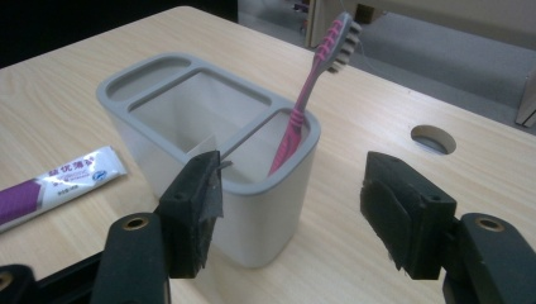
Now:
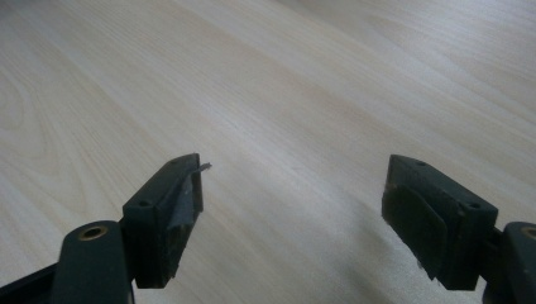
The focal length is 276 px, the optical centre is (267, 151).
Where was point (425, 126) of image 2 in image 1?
out of view
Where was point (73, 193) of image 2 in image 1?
out of view
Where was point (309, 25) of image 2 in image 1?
out of view
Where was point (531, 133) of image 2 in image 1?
out of view
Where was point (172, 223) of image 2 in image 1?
on the gripper
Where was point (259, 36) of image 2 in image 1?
out of view
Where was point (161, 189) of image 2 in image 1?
on the gripper
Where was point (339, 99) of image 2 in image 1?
out of view
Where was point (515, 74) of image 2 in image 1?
out of view
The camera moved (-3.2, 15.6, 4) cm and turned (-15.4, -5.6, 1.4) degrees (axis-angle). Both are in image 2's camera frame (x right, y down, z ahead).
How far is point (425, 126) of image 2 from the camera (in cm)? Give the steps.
In image 1: out of view, so can't triangulate
Depth by eye ≈ 14.1 cm
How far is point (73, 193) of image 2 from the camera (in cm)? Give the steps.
In image 1: out of view, so can't triangulate
Depth by eye ≈ 13.9 cm
